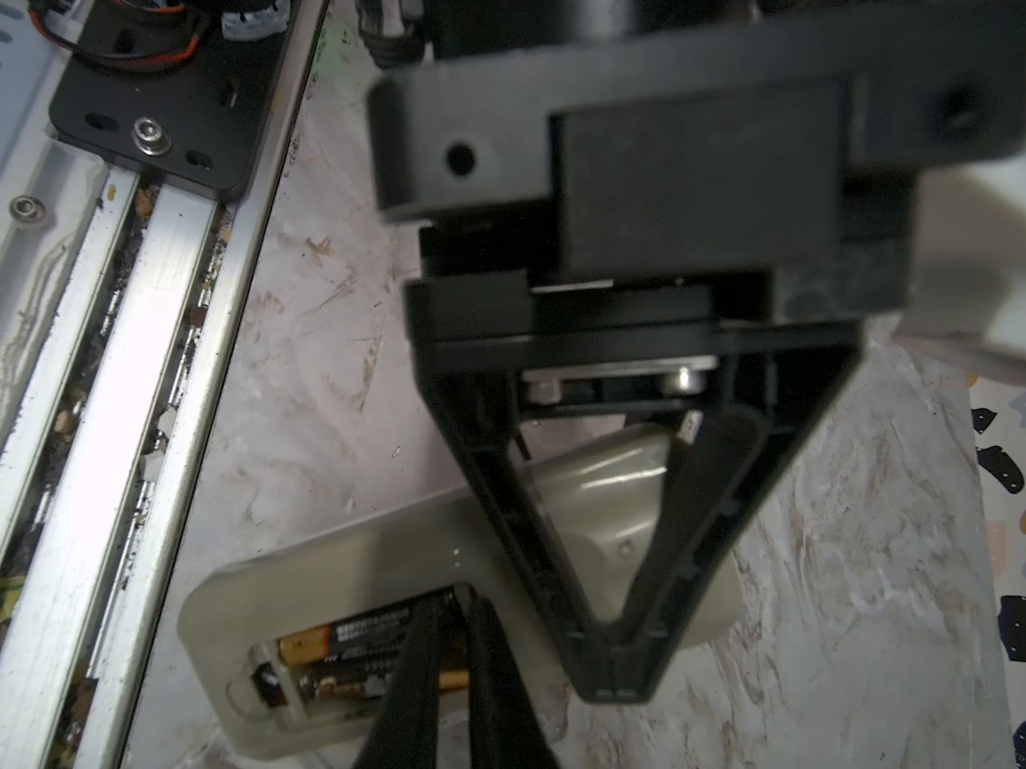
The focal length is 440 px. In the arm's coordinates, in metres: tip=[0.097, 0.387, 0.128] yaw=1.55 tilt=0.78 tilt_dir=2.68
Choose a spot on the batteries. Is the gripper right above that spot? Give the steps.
Batteries: pixel (361, 631)
Going straight down, the gripper lands at: (349, 548)
Gap right in the image: about -0.016 m, ignoring height (the point only appears right of the landing spot because of the viewpoint)
Gap up in the image: about -0.003 m
Image right, in the arm's axes = (cos(yaw), sin(yaw)) = (cos(1.55), sin(1.55)) = (0.021, 1.000)
Image up, in the arm's axes = (-sin(yaw), cos(yaw)) = (-1.000, 0.021)
Move = gap right * image right + gap up * image up = -0.016 * (0.021, 1.000) + (-0.003) * (-1.000, 0.021) = (0.003, -0.016) m
Goal = tip + move = (0.097, 0.387) + (0.003, -0.016) = (0.100, 0.371) m
Length of the move = sqrt(0.003^2 + (-0.016)^2) = 0.016 m
Lined up (within 0.02 m)? 0.016 < 0.02, so yes
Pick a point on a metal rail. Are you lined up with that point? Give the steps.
Metal rail: pixel (123, 392)
Going straight down, the gripper lands at: (349, 548)
Gap right in the image: about -0.092 m
Gap up in the image: about 0.060 m
Image right, in the arm's axes = (cos(yaw), sin(yaw)) = (cos(1.55), sin(1.55)) = (0.021, 1.000)
Image up, in the arm's axes = (-sin(yaw), cos(yaw)) = (-1.000, 0.021)
Move = gap right * image right + gap up * image up = -0.092 * (0.021, 1.000) + 0.060 * (-1.000, 0.021) = (-0.062, -0.091) m
Goal = tip + move = (0.097, 0.387) + (-0.062, -0.091) = (0.035, 0.296) m
Length of the move = sqrt((-0.062)^2 + (-0.091)^2) = 0.110 m
Lined up (within 0.02 m)? 0.110 >= 0.02, so no
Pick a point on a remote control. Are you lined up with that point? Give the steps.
Remote control: pixel (327, 562)
Going straight down, the gripper lands at: (349, 548)
Gap right in the image: about -0.024 m
Gap up in the image: about 0.010 m, ignoring height (the point only appears below the landing spot because of the viewpoint)
Image right, in the arm's axes = (cos(yaw), sin(yaw)) = (cos(1.55), sin(1.55)) = (0.021, 1.000)
Image up, in the arm's axes = (-sin(yaw), cos(yaw)) = (-1.000, 0.021)
Move = gap right * image right + gap up * image up = -0.024 * (0.021, 1.000) + 0.010 * (-1.000, 0.021) = (-0.011, -0.024) m
Goal = tip + move = (0.097, 0.387) + (-0.011, -0.024) = (0.086, 0.363) m
Length of the move = sqrt((-0.011)^2 + (-0.024)^2) = 0.026 m
Lined up (within 0.02 m)? 0.026 >= 0.02, so no
